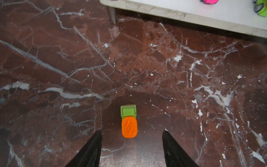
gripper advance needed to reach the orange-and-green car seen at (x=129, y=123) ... 1.8in
